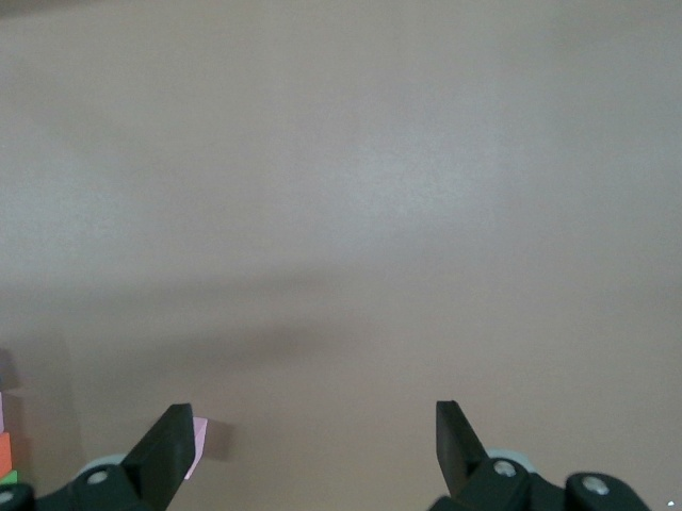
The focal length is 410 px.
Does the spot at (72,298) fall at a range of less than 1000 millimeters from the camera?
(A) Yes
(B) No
(A) Yes
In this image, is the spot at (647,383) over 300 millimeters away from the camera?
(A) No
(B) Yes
(B) Yes
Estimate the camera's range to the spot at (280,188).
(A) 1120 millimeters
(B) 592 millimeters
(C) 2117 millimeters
(B) 592 millimeters
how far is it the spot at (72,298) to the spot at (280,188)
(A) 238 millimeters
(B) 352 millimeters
(B) 352 millimeters
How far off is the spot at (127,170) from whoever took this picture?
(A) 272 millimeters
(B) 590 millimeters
(B) 590 millimeters
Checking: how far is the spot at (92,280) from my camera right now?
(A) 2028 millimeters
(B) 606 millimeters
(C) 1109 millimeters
(B) 606 millimeters
